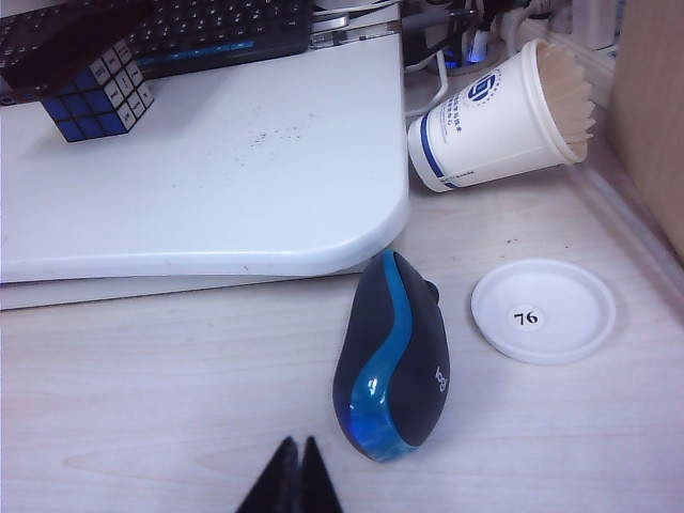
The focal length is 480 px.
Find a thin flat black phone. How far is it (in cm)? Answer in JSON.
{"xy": [63, 44], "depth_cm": 36.5}
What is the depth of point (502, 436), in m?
0.21
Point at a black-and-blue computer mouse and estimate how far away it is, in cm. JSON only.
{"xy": [393, 369], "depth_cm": 19.5}
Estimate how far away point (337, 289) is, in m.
0.30
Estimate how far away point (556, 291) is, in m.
0.27
